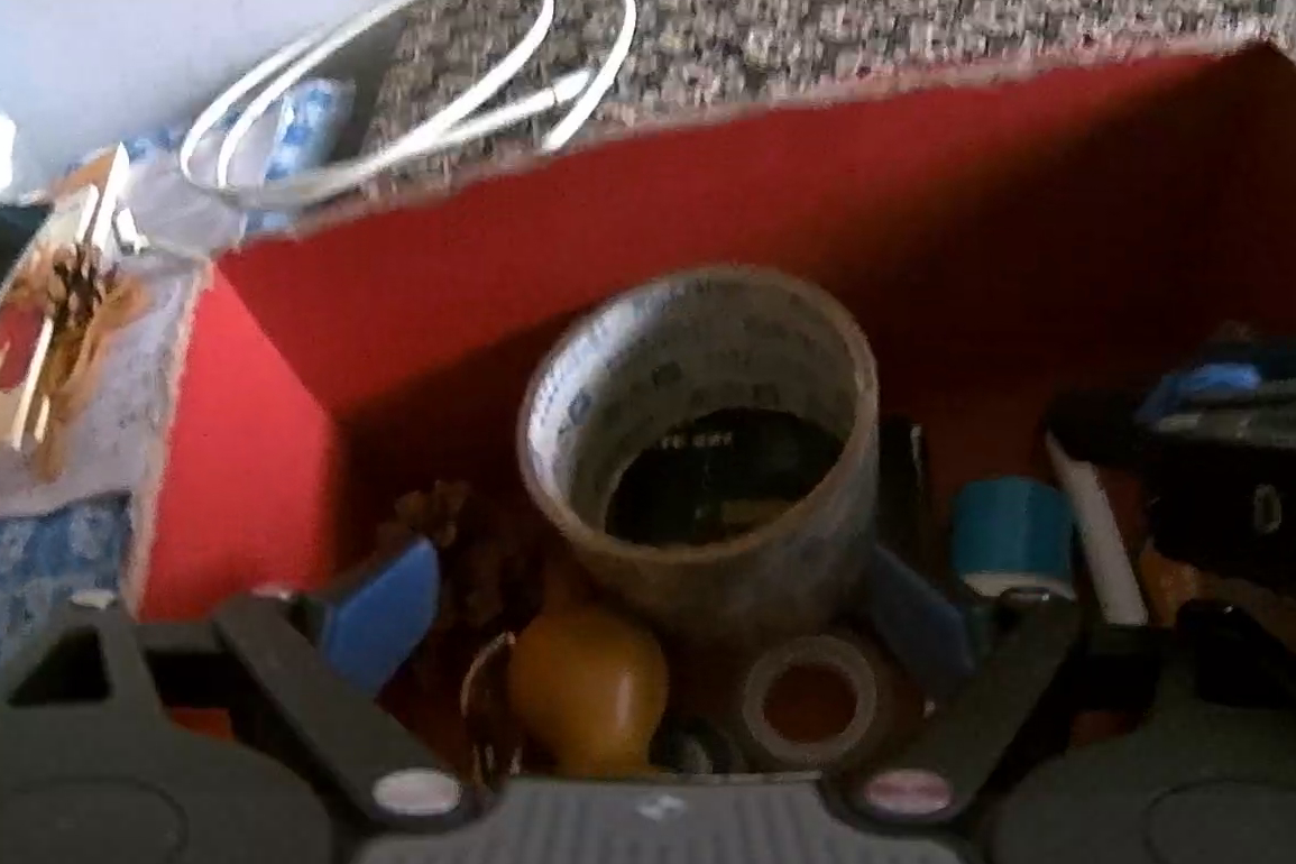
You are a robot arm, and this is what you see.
The big printed tape roll at (699, 341) width, in millimeters? Roughly is fine. Format: JSON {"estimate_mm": 78}
